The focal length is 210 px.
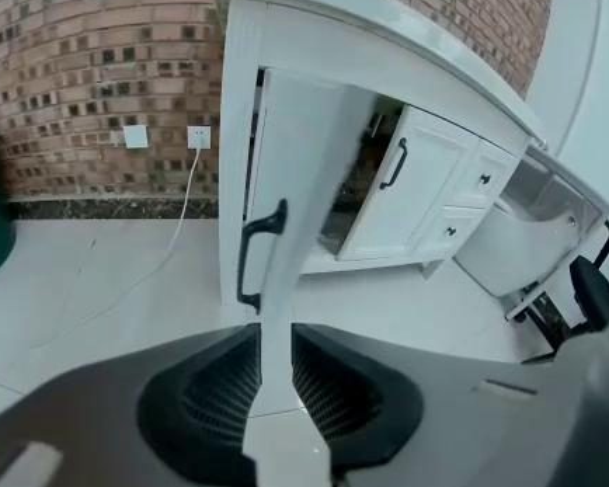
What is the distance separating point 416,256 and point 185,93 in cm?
102.7

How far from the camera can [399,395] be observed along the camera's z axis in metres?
0.056

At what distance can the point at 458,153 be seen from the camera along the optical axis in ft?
1.561

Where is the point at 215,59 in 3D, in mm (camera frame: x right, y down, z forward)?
(-276, -599, 502)

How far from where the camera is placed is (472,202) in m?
0.658

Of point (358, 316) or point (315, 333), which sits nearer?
point (315, 333)

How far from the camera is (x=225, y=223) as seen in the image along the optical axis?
434 millimetres

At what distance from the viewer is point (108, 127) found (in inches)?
20.10

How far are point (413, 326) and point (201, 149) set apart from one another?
1087mm

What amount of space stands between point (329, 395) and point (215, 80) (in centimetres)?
82.9

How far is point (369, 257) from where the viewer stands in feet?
2.252

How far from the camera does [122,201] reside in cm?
71.6

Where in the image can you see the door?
(286,177)

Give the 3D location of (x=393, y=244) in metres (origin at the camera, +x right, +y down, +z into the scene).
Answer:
(0.296, 0.007, 0.689)

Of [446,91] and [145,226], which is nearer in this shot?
[446,91]

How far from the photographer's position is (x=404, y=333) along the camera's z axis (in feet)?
2.502

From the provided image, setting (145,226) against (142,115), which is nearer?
(142,115)

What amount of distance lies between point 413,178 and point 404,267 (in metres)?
0.620
